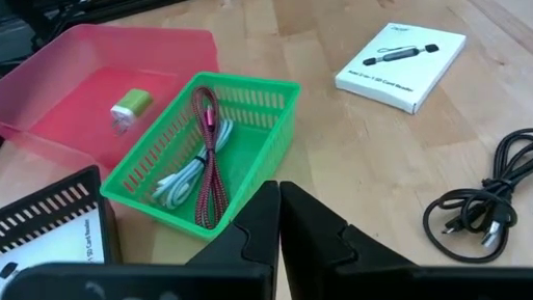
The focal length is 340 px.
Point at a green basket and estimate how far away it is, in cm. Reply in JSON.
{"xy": [256, 100], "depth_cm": 32.2}
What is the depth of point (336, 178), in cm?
28.5
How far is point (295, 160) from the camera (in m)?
0.307
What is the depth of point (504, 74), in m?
0.319
